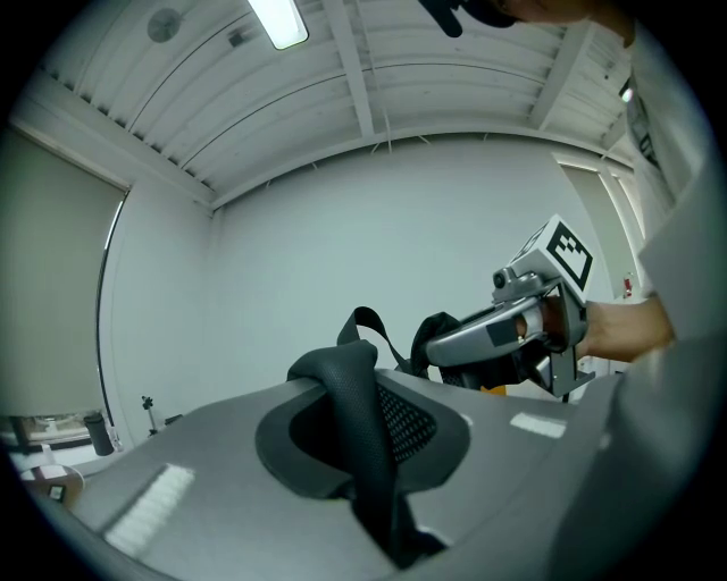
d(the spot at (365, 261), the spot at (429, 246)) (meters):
0.50
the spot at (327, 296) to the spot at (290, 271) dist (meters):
0.42
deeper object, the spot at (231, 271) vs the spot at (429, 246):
spot at (231, 271)
